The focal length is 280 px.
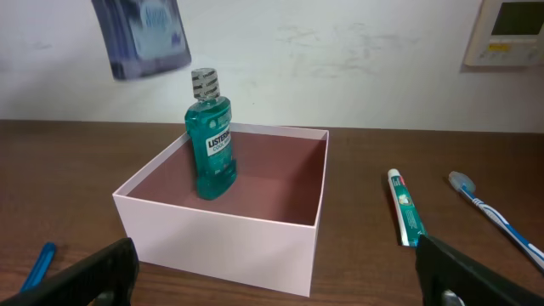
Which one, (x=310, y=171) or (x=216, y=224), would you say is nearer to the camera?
(x=216, y=224)

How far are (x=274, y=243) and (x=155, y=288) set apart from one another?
13.9 centimetres

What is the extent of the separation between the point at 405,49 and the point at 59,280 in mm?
608

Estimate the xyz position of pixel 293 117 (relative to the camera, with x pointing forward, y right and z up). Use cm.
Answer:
(62.8, 5.5, 7.8)

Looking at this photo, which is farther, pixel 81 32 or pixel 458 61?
pixel 81 32

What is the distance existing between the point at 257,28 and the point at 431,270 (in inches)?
21.14

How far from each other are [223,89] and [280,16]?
0.192 m

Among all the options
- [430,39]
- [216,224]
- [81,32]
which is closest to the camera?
[216,224]

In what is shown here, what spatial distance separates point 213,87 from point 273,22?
26.8cm

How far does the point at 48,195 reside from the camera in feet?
1.338

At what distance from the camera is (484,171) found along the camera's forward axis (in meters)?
0.461

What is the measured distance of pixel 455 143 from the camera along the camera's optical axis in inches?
21.69

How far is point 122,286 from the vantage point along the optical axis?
86 millimetres

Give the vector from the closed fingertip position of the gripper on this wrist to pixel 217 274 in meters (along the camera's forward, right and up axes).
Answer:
(0.183, -0.053, -0.089)

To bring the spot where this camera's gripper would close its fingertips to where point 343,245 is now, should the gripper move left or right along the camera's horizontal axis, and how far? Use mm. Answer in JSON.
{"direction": "right", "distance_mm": 87}

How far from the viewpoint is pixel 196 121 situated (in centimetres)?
33.5

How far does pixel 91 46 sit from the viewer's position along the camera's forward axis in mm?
585

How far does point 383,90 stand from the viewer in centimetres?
57.6

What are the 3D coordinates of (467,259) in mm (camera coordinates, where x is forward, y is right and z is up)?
(75, 54, -29)

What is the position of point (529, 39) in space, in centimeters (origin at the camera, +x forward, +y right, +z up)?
(48.8, 46.4, 20.0)

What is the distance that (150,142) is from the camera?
1.855 feet

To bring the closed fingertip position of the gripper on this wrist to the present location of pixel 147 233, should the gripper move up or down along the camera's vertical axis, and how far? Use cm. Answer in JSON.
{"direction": "down", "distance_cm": 4.4}

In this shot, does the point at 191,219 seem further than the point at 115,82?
No

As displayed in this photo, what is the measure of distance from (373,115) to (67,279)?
618 mm

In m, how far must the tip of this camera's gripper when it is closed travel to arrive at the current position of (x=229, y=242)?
0.163

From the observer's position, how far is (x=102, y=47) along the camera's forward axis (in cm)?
58.5

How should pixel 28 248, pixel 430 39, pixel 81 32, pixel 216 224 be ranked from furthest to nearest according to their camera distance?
pixel 81 32
pixel 430 39
pixel 28 248
pixel 216 224
